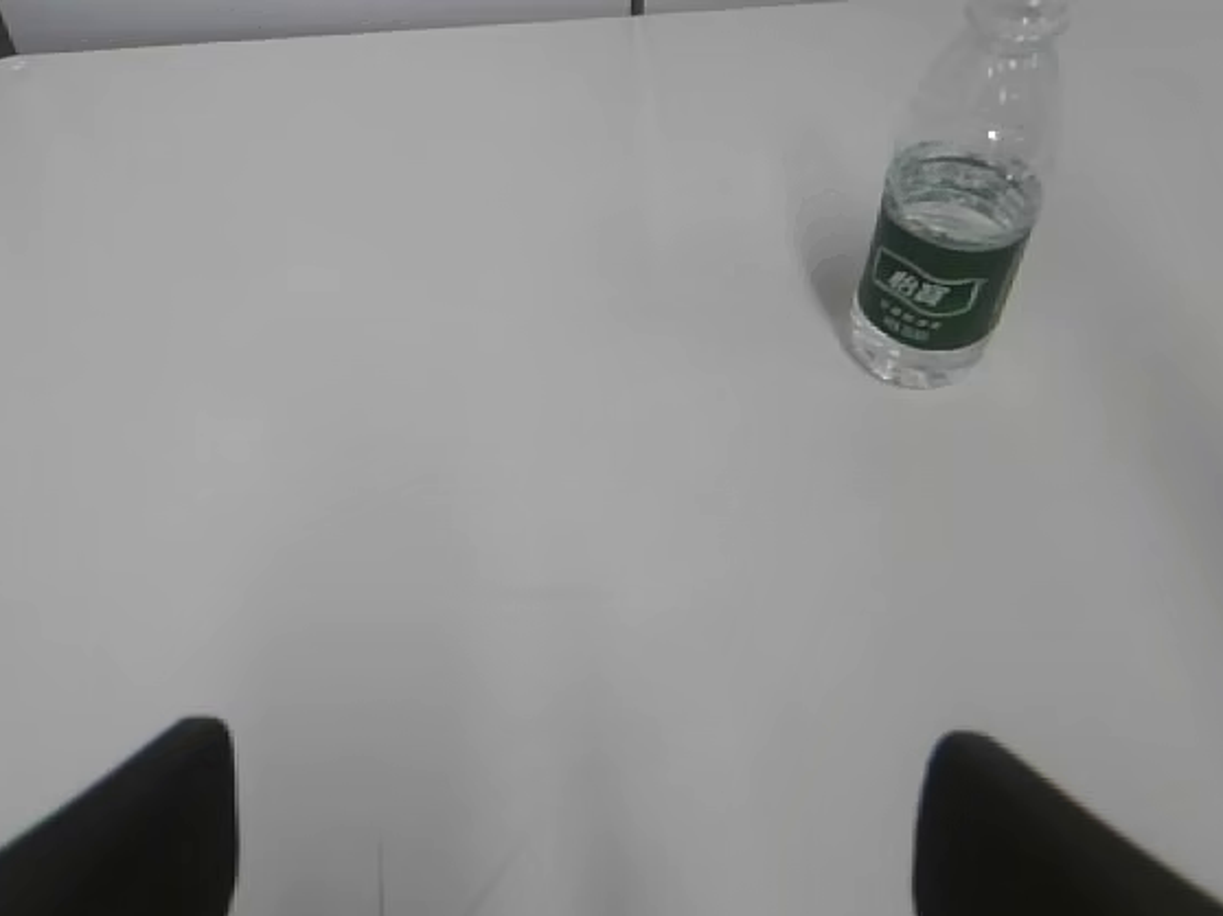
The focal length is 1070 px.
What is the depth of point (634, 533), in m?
0.44
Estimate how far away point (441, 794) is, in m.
0.37
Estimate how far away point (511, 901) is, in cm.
34.5
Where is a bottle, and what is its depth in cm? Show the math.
Location: (965, 185)
Edges: (891, 169), (1039, 208)
Apparent size = √((1039 − 891)² + (208 − 169)²) = 153 px
Real size ≈ 5.8 cm
Depth = focal length × real size / apparent size = 1070 × 5.8 / 153 = 40.6 cm
